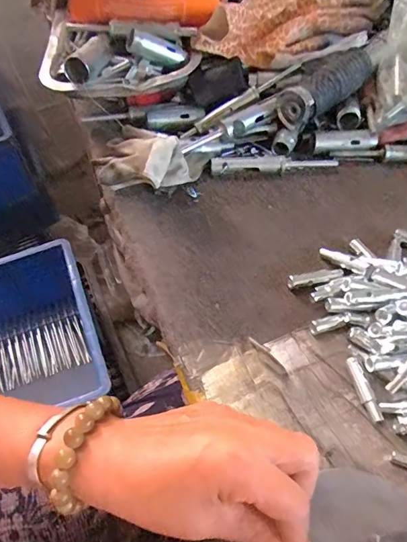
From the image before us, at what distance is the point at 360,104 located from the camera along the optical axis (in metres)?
0.513

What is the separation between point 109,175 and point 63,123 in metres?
0.883

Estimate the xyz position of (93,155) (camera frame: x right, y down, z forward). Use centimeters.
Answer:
(-12.5, -12.9, 47.5)

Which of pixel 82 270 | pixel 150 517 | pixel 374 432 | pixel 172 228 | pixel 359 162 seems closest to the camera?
pixel 150 517

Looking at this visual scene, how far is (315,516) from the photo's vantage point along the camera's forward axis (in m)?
0.264

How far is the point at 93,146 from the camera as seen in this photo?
1.583ft

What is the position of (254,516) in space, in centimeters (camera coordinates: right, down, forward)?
(2.9, 14.3, 23.5)

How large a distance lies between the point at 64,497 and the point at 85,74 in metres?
0.437

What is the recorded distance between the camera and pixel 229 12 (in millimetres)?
458

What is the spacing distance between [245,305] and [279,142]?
21.6 cm

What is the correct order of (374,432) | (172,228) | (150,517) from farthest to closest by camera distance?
(172,228), (374,432), (150,517)

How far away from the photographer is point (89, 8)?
53.5cm

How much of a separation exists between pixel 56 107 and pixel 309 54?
85.6 centimetres

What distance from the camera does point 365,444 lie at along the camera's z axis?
30.3 centimetres

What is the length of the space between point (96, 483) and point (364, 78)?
1.593 ft

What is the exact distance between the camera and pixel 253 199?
1.519 ft

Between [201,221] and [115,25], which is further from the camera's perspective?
[115,25]

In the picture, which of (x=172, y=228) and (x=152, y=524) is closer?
(x=152, y=524)

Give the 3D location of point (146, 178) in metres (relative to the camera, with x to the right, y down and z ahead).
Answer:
(-0.059, -0.093, 0.436)

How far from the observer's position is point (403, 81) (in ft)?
1.613

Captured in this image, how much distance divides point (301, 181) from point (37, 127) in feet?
3.112

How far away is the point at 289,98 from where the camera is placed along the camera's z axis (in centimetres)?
47.7

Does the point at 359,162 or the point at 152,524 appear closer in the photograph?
the point at 152,524
